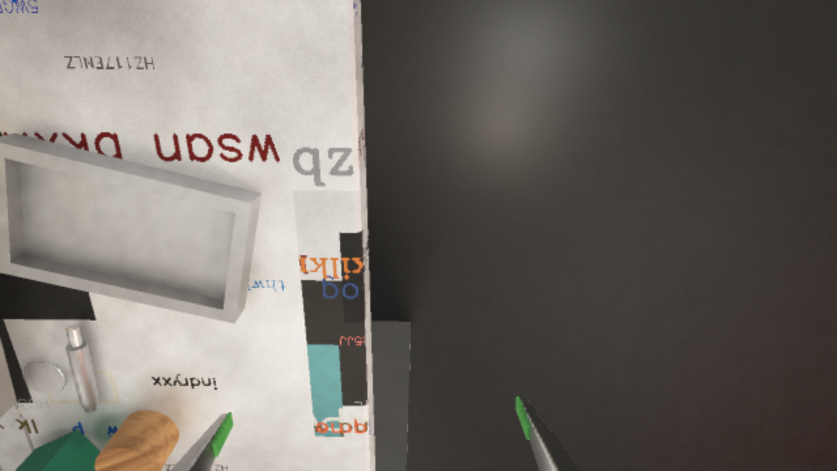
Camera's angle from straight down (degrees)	22
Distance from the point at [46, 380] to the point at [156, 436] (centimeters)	6.4
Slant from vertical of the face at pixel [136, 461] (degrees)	89
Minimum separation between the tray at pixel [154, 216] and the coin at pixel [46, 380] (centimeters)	5.6
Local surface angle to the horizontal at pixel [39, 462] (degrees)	90
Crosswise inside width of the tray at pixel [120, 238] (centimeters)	4.8
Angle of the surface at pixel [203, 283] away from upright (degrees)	90
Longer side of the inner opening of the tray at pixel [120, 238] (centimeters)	9.2
